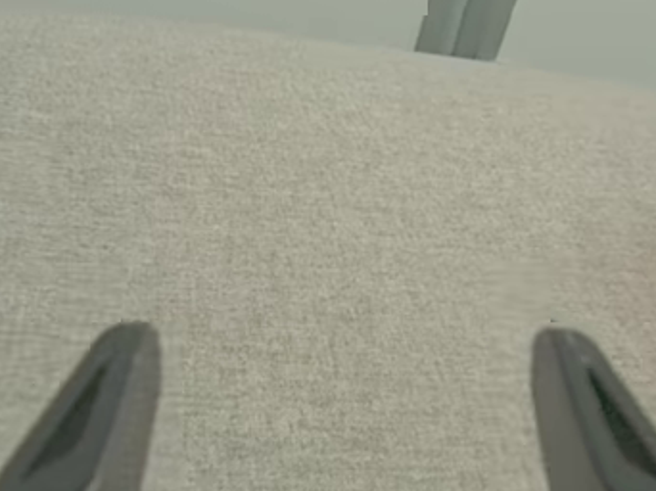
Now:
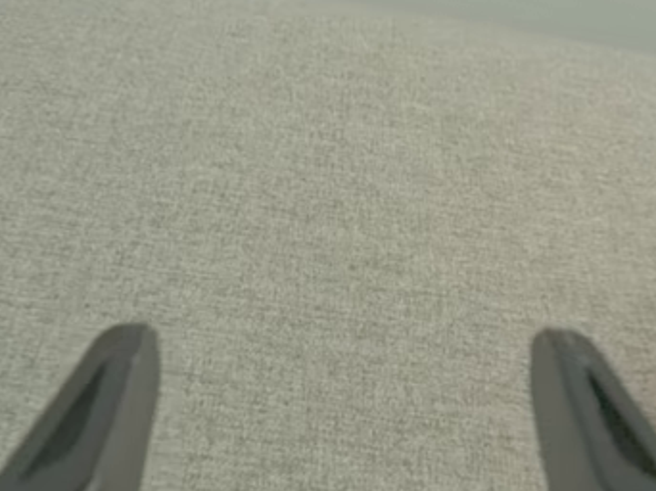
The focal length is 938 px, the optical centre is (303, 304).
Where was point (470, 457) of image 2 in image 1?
out of view
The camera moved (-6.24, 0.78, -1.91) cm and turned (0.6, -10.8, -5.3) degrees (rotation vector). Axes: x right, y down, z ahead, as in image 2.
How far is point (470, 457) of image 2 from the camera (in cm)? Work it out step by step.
In image 1: out of view, so can't triangulate
Depth ~ 20.5 cm
